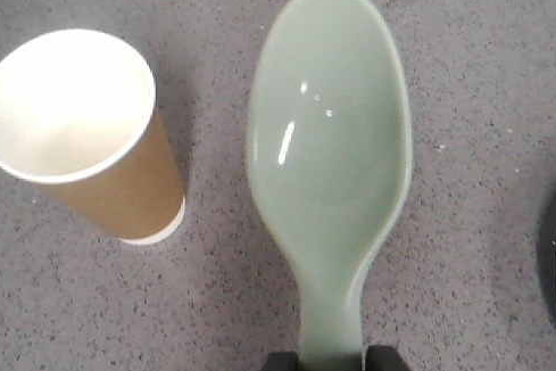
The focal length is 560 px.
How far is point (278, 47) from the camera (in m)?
0.136
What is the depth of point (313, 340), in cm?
11.6
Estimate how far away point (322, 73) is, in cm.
13.6
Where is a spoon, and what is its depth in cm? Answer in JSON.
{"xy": [330, 128], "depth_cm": 13.7}
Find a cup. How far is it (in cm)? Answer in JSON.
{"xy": [69, 118], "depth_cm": 33.9}
